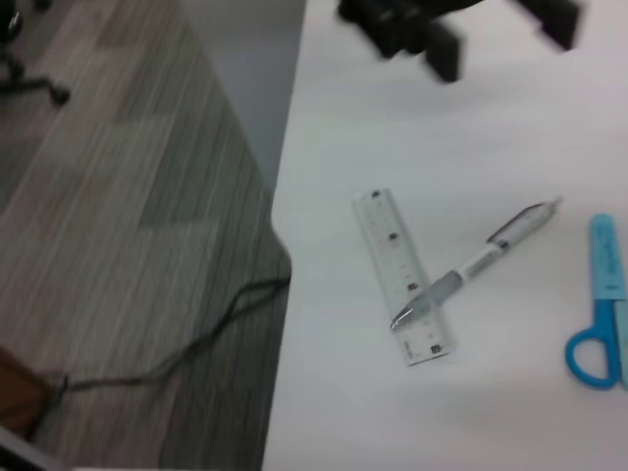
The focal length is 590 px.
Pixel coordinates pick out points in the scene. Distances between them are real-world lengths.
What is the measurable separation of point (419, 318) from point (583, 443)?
0.11 m

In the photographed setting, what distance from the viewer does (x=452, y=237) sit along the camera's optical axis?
410 millimetres

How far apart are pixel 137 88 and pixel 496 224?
1895 mm

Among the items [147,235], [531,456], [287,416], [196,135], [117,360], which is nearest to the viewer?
[531,456]

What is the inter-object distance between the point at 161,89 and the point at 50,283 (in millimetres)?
799

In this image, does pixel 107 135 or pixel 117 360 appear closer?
pixel 117 360

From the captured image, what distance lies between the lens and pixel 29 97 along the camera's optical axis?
2.21 m

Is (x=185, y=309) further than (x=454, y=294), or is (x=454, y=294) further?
(x=185, y=309)

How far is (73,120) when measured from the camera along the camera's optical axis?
6.690 feet

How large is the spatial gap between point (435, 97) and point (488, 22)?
11.3 cm

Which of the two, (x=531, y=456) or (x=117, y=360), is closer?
(x=531, y=456)

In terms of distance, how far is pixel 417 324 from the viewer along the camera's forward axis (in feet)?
1.22

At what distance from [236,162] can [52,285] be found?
580mm

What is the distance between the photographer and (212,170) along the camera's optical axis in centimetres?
168.0

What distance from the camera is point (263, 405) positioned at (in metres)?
1.19

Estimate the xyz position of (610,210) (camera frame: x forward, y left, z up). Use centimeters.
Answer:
(39.6, -19.1, 1.8)

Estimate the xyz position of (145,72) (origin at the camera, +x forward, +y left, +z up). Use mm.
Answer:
(2138, 625, 591)

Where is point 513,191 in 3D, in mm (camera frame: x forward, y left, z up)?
(425, -137, 32)

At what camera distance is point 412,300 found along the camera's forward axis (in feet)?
1.26

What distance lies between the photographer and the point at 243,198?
157.6 centimetres

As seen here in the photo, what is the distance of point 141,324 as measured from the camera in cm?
138.9

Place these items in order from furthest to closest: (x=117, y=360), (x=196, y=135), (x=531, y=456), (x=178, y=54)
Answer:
(x=178, y=54)
(x=196, y=135)
(x=117, y=360)
(x=531, y=456)

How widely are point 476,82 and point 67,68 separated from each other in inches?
84.75
